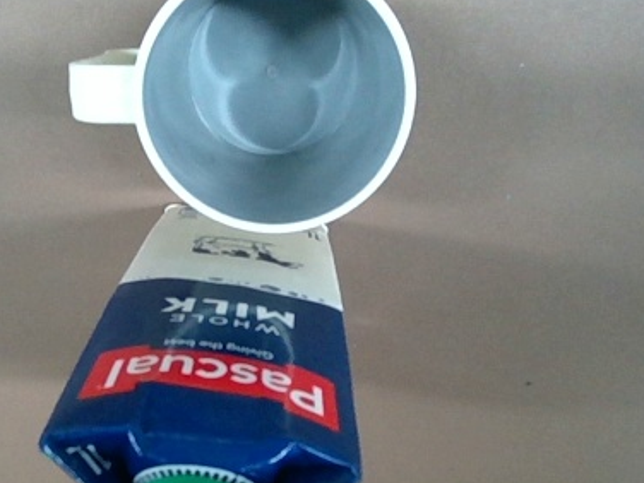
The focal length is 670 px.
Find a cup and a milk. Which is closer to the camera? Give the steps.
Cup: pixel (274, 89), depth: about 28.2 cm
Milk: pixel (214, 372), depth: about 15.2 cm
Comparison: 15.2 < 28.2
Closer: milk
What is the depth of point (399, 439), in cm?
34.9
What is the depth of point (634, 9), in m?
0.265
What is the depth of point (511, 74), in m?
0.277
